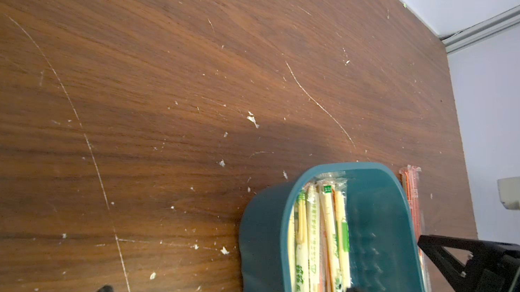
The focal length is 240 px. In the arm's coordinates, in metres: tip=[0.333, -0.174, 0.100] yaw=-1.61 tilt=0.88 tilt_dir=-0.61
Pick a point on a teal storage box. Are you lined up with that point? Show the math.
Teal storage box: pixel (383, 246)
Spot straight below the gripper: (163, 259)
Offset right in the image ≈ 0.208 m
Offset up in the image ≈ -0.002 m
Image right, in the arm's axes = (cos(yaw), sin(yaw)) = (cos(-1.61), sin(-1.61)) = (-0.039, -0.999)
Image up, in the arm's axes = (-sin(yaw), cos(yaw)) = (0.999, -0.039)
Move = offset right × image right + offset up × image up = 0.208 × (-0.039, -0.999) + (-0.002) × (0.999, -0.039) = (-0.010, -0.208) m
New position = tip + move = (0.333, -0.174) + (-0.010, -0.208) = (0.323, -0.382) m
Distance to move = √((-0.010)² + (-0.208)²) = 0.208 m
Lined up (within 0.02 m)? 0.208 ≥ 0.02, so no
